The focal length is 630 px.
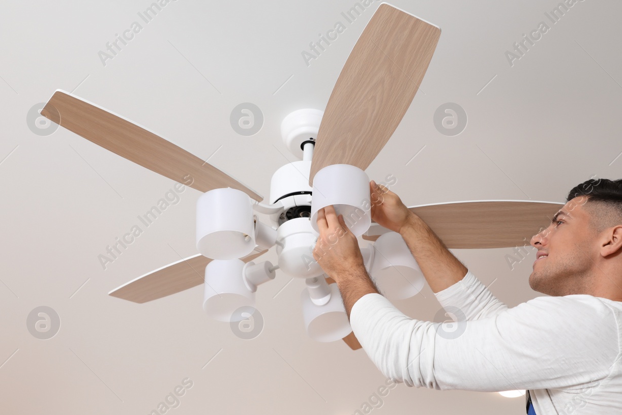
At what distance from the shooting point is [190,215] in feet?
6.20

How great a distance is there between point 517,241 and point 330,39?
2.07 feet

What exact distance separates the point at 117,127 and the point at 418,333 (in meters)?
0.62

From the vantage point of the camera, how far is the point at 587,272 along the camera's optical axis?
3.94 feet

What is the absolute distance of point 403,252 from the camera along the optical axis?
128 centimetres

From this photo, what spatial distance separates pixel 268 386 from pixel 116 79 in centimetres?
179

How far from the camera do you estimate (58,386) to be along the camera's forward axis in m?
2.83

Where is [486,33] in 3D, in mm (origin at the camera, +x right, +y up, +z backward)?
(394, 390, -1413)

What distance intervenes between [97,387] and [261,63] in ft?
6.46

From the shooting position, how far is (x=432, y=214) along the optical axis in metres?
1.31

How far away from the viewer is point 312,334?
1346mm

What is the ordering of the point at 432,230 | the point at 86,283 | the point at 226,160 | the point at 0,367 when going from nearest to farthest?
the point at 432,230 → the point at 226,160 → the point at 86,283 → the point at 0,367

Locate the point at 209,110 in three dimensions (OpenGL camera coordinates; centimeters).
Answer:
(-25, 24, -157)

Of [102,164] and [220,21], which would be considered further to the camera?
[102,164]

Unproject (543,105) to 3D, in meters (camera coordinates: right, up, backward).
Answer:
(0.59, 0.26, -1.58)

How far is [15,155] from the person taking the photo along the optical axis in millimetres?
1724

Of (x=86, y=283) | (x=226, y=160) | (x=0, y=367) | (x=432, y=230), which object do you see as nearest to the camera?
(x=432, y=230)

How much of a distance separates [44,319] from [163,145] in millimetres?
1501

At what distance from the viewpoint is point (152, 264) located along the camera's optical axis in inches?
82.1

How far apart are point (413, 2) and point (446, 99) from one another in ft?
0.94

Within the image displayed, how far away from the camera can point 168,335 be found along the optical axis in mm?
2472

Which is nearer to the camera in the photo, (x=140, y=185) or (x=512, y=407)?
(x=140, y=185)

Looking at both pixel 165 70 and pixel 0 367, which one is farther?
pixel 0 367
